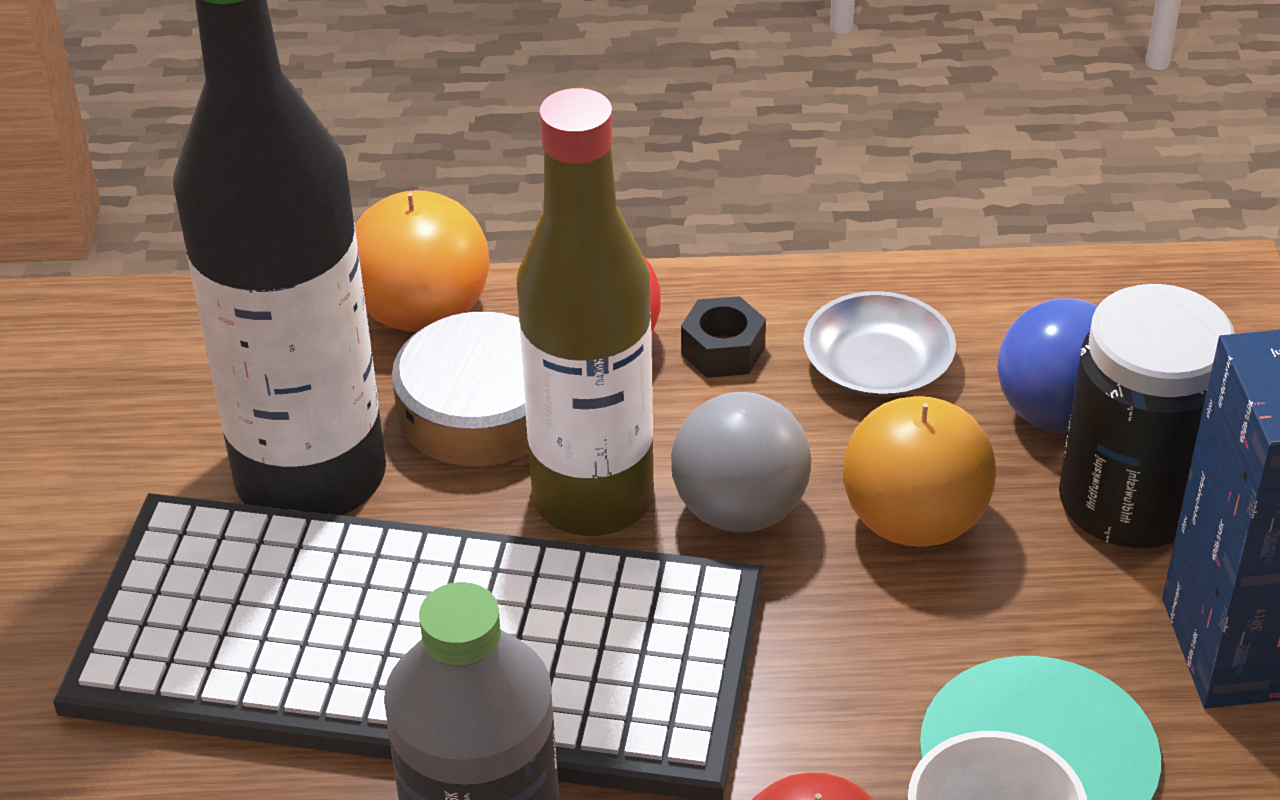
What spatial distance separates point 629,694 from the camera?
99.4 centimetres

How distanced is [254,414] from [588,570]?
0.561ft

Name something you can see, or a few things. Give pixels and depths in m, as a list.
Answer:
- nut (725, 323): 1.182 m
- jar (1138, 412): 1.008 m

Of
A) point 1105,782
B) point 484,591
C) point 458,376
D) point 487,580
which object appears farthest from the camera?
point 458,376

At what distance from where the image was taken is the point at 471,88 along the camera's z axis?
8.766 feet

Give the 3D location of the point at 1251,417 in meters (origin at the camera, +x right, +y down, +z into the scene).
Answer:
(0.246, 0.007, 0.906)

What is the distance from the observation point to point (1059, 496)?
1.10 m

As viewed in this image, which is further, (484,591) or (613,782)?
(613,782)

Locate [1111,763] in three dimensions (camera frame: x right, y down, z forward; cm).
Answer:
(20.4, 15.8, 97.9)

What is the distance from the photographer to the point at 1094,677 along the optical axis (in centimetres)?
101.3

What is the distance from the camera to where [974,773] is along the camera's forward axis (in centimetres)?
89.5

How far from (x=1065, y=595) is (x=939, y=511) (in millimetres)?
75

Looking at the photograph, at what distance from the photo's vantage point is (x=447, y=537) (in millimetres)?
1064

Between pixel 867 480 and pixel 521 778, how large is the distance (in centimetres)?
25.1

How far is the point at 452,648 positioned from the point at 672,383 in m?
0.35

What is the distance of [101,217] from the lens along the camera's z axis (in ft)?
8.23

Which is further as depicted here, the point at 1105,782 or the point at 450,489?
the point at 450,489

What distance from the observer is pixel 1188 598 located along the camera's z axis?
1010mm
